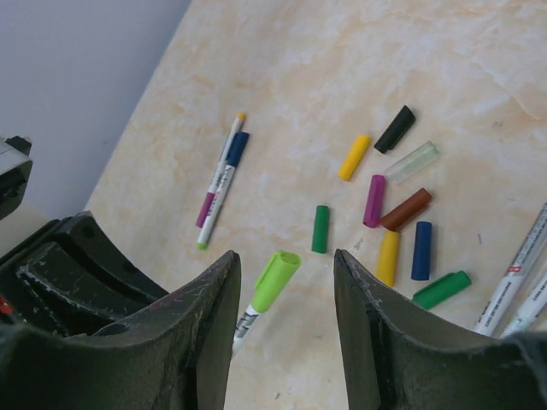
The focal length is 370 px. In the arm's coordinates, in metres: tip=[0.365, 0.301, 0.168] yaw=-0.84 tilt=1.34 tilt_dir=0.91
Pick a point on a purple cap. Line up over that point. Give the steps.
Purple cap: pixel (373, 205)
Where the gripper would land: (415, 304)
Error right in the picture ≈ -0.018 m
Error up in the picture ≈ 0.077 m
Picture right, in the arm's axes = (cos(yaw), sin(yaw)) = (cos(-0.84), sin(-0.84)) = (0.667, -0.745)
Picture up, in the arm's axes = (-sin(yaw), cos(yaw)) = (0.745, 0.667)
Move = error right * picture right + error up * picture up = -0.018 * (0.667, -0.745) + 0.077 * (0.745, 0.667) = (0.045, 0.065) m
New position = tip + move = (0.365, 0.301) + (0.045, 0.065) = (0.410, 0.366) m
Distance to move = sqrt(0.045^2 + 0.065^2) = 0.079 m
Already lined up (within 0.02 m)? 0.079 >= 0.02, so no
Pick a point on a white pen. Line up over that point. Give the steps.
White pen: pixel (240, 117)
Where the gripper would land: (415, 304)
Error right in the picture ≈ -0.171 m
Error up in the picture ≈ 0.227 m
Picture right, in the arm's axes = (cos(yaw), sin(yaw)) = (cos(-0.84), sin(-0.84)) = (0.667, -0.745)
Picture up, in the arm's axes = (-sin(yaw), cos(yaw)) = (0.745, 0.667)
Move = error right * picture right + error up * picture up = -0.171 * (0.667, -0.745) + 0.227 * (0.745, 0.667) = (0.055, 0.279) m
New position = tip + move = (0.365, 0.301) + (0.055, 0.279) = (0.420, 0.580) m
Distance to move = sqrt(0.055^2 + 0.279^2) = 0.284 m
Already lined up (within 0.02 m)? 0.284 >= 0.02, so no
